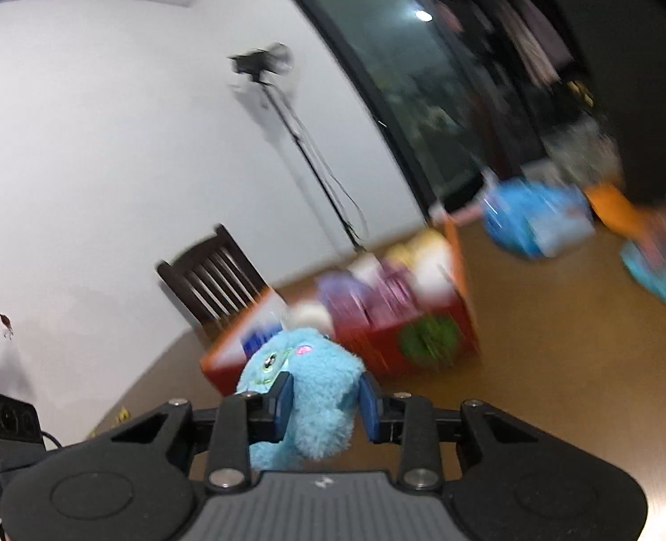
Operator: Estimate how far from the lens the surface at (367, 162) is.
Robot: Roughly 179.4 centimeters
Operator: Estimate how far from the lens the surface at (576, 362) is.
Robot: Roughly 19.3 centimeters
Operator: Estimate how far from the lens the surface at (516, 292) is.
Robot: Roughly 31.2 centimeters
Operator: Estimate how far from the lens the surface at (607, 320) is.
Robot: Roughly 20.4 centimeters
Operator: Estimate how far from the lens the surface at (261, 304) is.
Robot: Roughly 52.3 centimeters
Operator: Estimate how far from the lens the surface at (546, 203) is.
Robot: Roughly 33.1 centimeters
